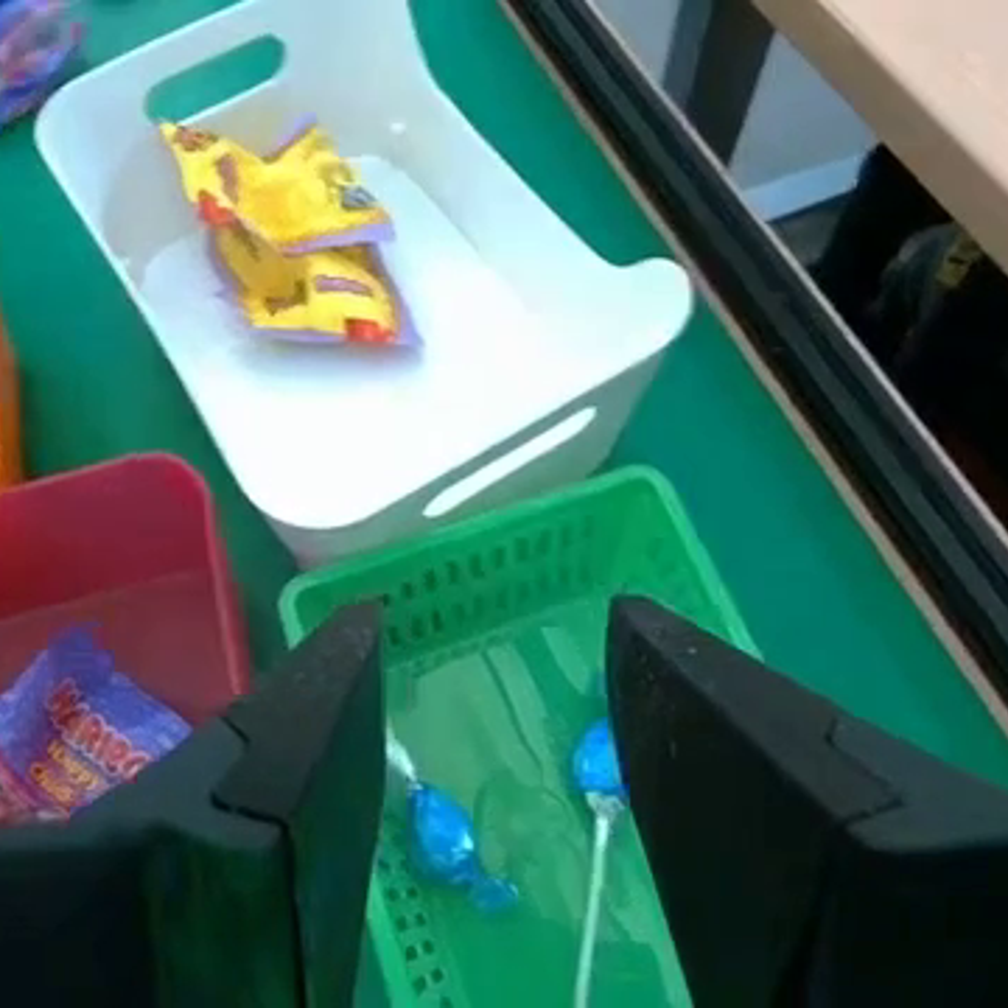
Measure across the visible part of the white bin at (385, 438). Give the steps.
Actual span ≈ 14.2 cm
Edges: (177, 369), (511, 169)
Span in pixels = sqrt((511 - 177)^2 + (369 - 169)^2) = 389 px
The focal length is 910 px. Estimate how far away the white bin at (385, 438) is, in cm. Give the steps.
Distance = focal length * actual span / span in pixels = 910 * 14.2 / 389 = 33.2 cm
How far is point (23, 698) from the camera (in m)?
0.27
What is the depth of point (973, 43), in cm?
37.1
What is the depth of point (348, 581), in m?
0.25
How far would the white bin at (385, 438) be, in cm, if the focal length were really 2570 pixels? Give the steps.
Distance = focal length * actual span / span in pixels = 2570 * 14.2 / 389 = 93.8 cm
